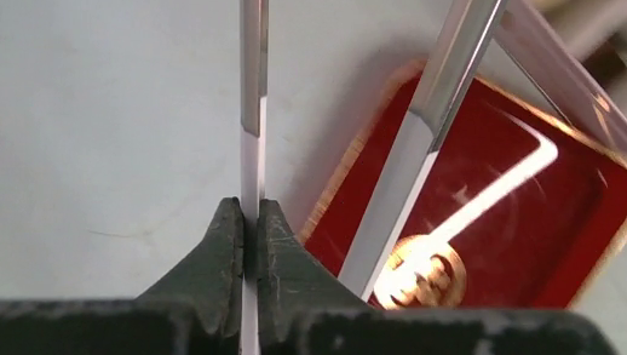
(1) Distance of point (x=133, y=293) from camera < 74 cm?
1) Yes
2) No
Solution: 1)
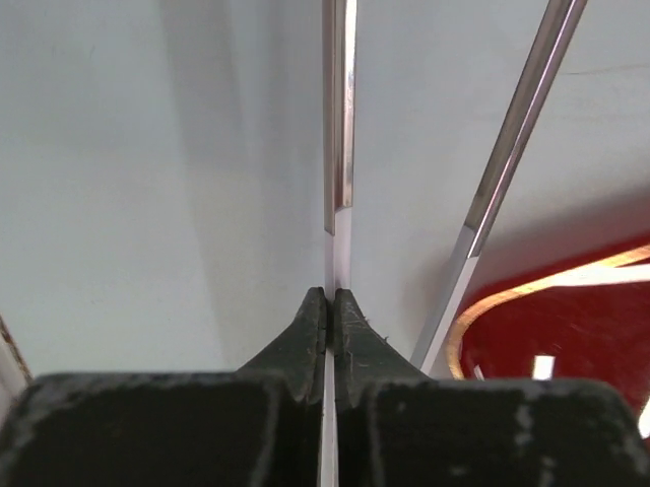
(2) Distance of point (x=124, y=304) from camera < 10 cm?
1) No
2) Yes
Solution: 1)
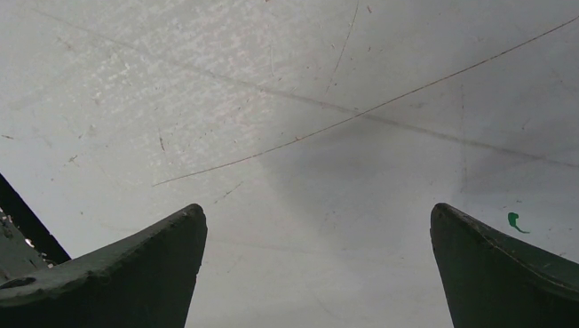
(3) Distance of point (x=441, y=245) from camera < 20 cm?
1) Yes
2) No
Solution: 1)
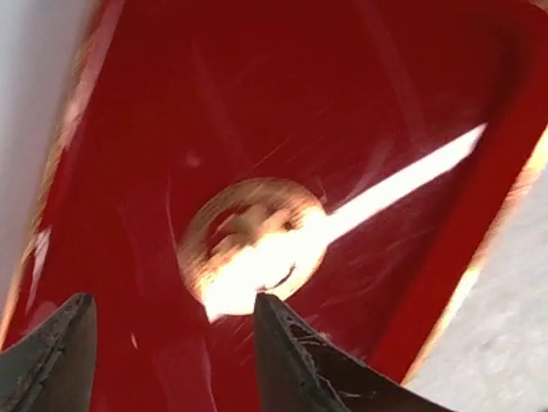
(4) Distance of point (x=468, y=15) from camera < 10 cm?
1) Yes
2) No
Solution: 2)
